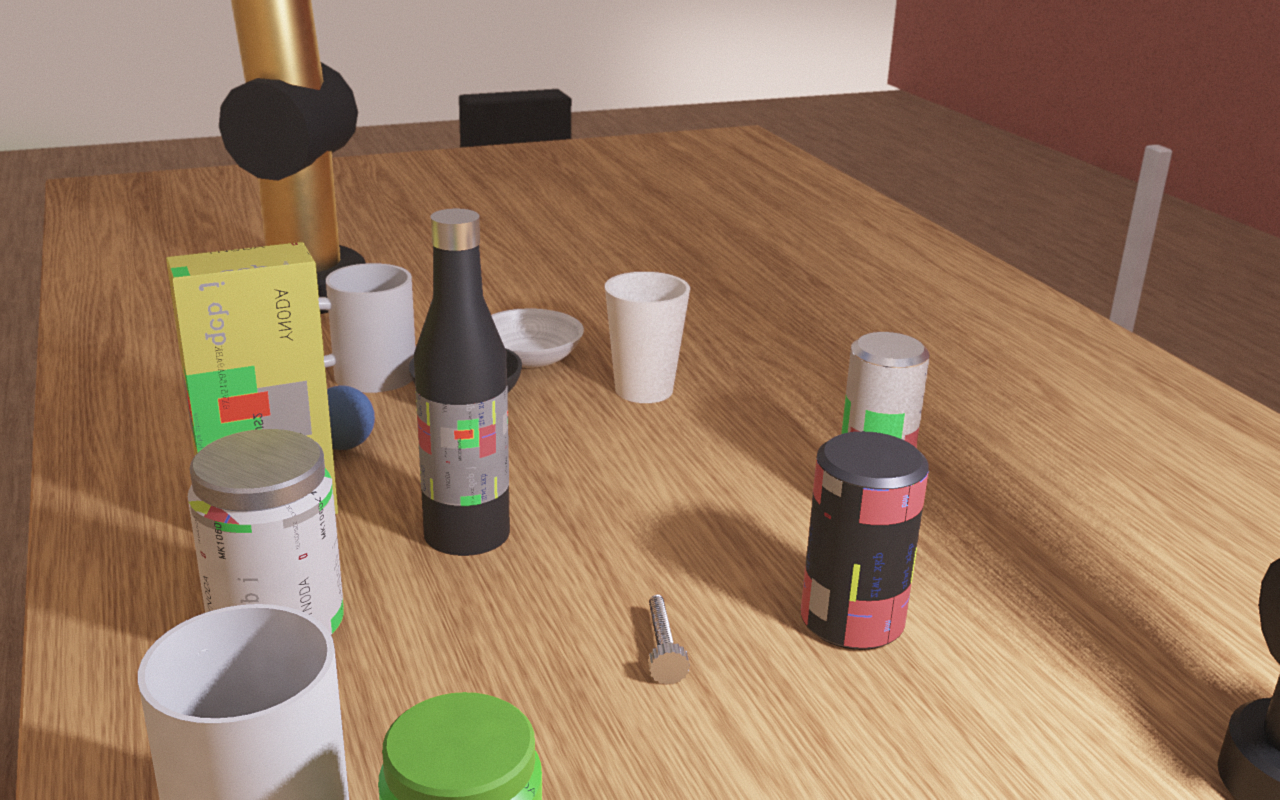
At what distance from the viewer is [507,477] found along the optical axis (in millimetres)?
869

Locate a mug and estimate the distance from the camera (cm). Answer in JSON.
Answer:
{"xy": [370, 326], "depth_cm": 105.8}

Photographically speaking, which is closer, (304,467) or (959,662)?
(304,467)

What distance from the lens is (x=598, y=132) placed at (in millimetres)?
5243

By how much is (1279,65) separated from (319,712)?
4.42 m

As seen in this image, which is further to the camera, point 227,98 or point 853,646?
point 227,98

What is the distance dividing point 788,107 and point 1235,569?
16.578 ft

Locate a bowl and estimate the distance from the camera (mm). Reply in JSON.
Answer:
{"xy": [538, 335], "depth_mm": 1181}

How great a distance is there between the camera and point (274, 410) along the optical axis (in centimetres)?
85.6

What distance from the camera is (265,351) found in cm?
83.6

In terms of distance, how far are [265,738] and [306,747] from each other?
2.4cm

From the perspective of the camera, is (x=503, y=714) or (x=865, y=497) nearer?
(x=503, y=714)

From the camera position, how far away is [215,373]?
2.718 feet

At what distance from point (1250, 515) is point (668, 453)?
17.16 inches

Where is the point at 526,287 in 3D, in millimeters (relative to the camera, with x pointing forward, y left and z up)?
(1310, 117, 116)

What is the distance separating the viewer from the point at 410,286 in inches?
42.37

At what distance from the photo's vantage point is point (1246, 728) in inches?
26.75

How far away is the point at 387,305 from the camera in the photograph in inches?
41.55

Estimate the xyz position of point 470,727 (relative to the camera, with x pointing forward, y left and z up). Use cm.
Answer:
(55.4, 7.4, -14.2)
